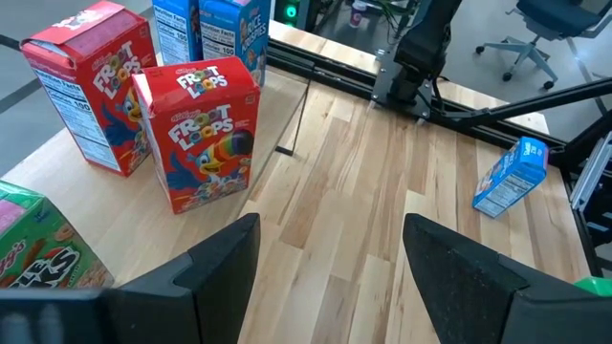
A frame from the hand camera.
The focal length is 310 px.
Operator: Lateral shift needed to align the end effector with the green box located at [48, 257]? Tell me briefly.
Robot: Something like 142 mm to the left.
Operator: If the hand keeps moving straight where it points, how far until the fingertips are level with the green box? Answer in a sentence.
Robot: It's 35 mm.
